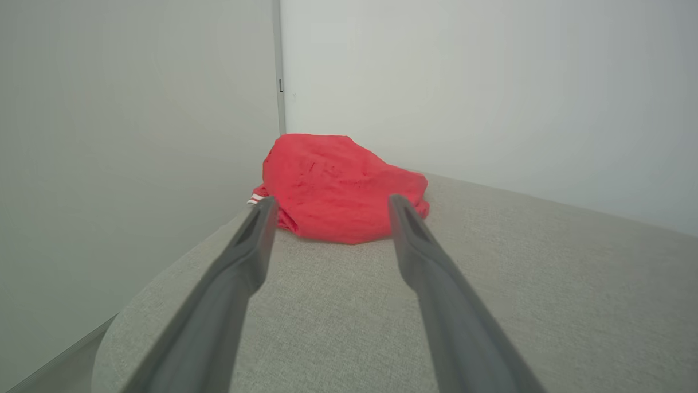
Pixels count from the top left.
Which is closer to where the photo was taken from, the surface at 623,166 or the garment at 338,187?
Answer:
garment at 338,187
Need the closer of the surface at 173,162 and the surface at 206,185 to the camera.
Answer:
surface at 173,162
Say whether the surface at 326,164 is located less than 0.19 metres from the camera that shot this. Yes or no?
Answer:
No
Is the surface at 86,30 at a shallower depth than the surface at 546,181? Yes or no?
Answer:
Yes
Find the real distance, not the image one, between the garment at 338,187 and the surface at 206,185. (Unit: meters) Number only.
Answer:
0.475
